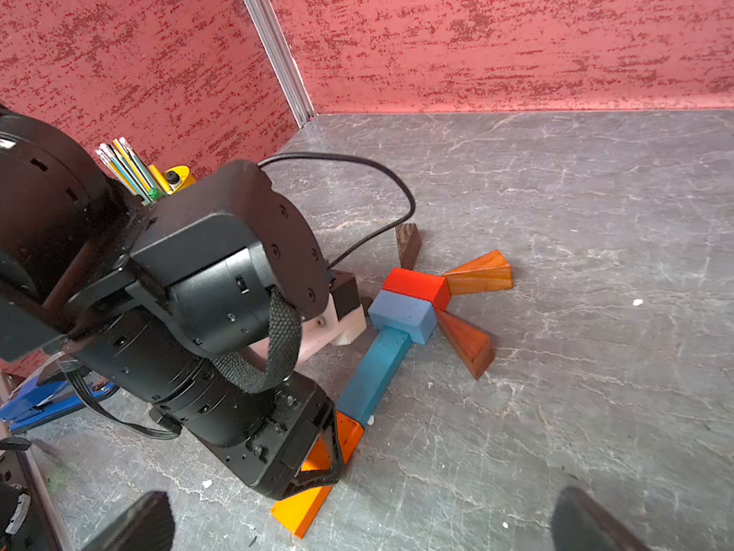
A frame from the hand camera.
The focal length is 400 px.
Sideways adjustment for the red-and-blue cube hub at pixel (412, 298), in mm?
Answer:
right: 52
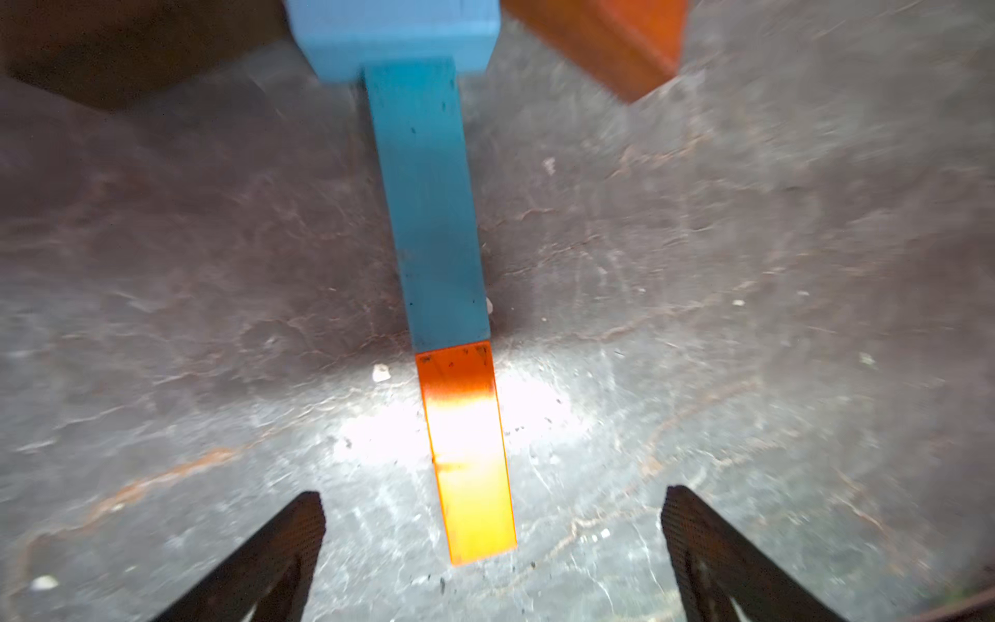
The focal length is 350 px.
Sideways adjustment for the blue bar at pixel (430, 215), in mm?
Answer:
left: 22
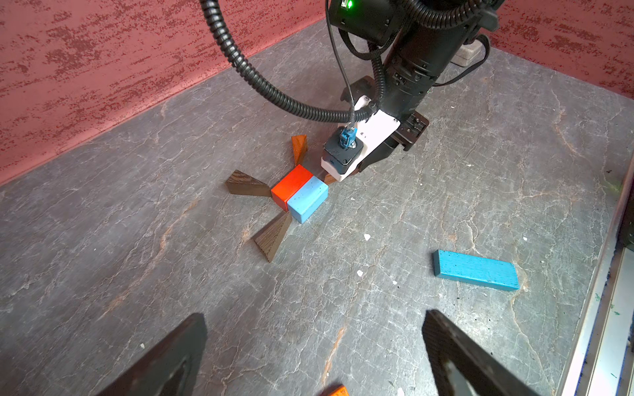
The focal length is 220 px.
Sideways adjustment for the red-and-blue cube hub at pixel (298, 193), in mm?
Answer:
left: 23
